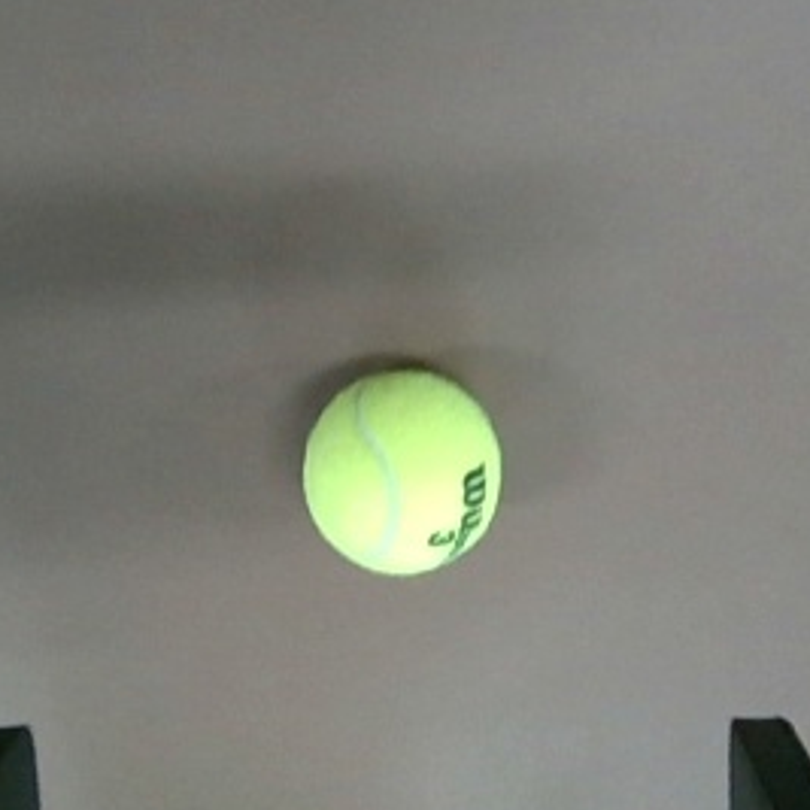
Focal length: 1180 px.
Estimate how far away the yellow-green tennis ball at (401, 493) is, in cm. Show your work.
Physical span ≈ 6.3 cm
Edges: (401, 371), (401, 574)
Apparent span = 574 - 371 = 203 px
Depth = focal length · physical span / apparent span = 1180 · 6.3 / 203 = 36.6 cm
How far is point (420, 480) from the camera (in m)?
0.353
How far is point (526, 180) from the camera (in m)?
0.374
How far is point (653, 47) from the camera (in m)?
0.355
